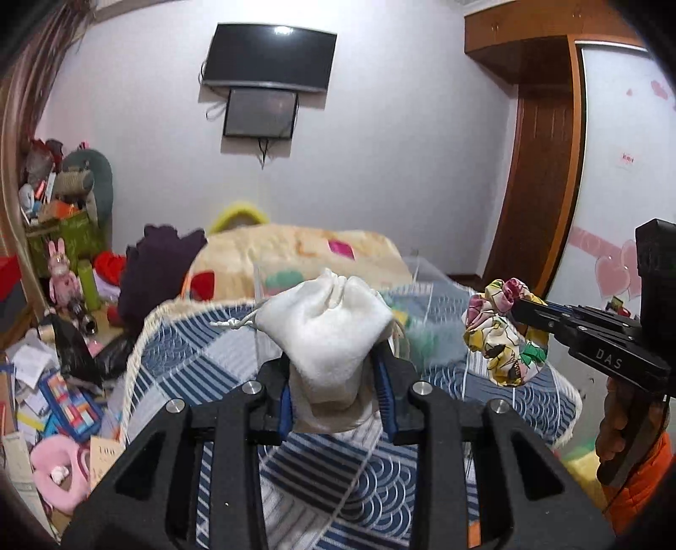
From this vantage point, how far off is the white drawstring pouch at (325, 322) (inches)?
The white drawstring pouch at (325, 322) is at a depth of 3.6 inches.
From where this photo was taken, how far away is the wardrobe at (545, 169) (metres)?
In camera coordinates, the wardrobe at (545, 169) has a depth of 1.472 metres.
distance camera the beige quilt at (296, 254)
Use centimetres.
The beige quilt at (296, 254) has a depth from the camera of 75.9 centimetres.
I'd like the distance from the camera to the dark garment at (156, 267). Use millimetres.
In this image, the depth of the dark garment at (156, 267) is roughly 587 millimetres.
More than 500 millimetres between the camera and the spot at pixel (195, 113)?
yes
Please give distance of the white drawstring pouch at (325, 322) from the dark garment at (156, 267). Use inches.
The segment joining the white drawstring pouch at (325, 322) and the dark garment at (156, 267) has a length of 27.6 inches.
